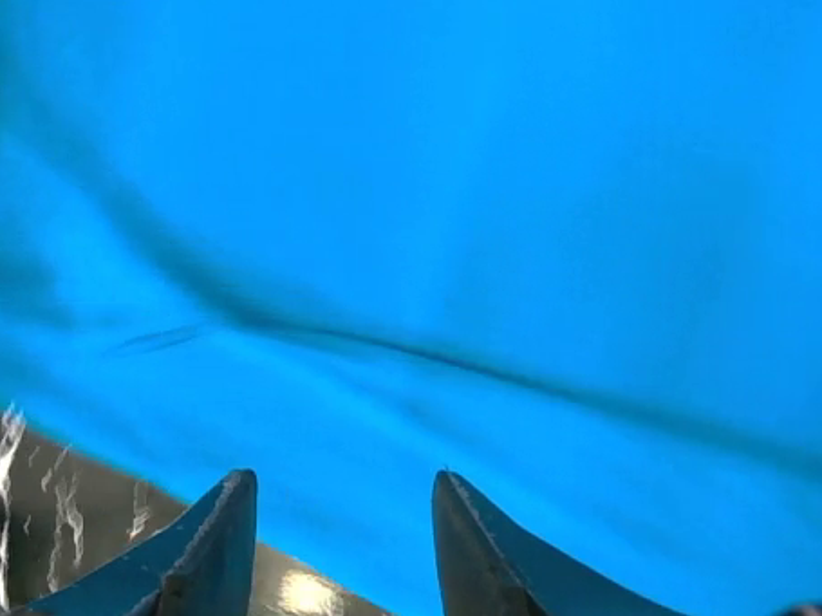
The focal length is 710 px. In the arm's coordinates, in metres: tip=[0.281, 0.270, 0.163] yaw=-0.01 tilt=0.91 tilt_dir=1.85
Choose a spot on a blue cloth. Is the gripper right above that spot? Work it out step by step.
Blue cloth: pixel (557, 230)
Going straight down, the gripper lands at: (473, 438)
Gap right in the image: about 0.034 m
Gap up in the image: about 0.080 m
Image right, in the arm's axes = (cos(yaw), sin(yaw)) = (cos(-0.01), sin(-0.01)) = (1.000, -0.010)
Image up, in the arm's axes = (-sin(yaw), cos(yaw)) = (0.010, 1.000)
Move = gap right * image right + gap up * image up = 0.034 * (1.000, -0.010) + 0.080 * (0.010, 1.000) = (0.035, 0.080) m
New position = tip + move = (0.281, 0.270) + (0.035, 0.080) = (0.316, 0.350) m
Distance to move = sqrt(0.035^2 + 0.080^2) = 0.087 m
Lined up (within 0.02 m)? 0.087 >= 0.02, so no
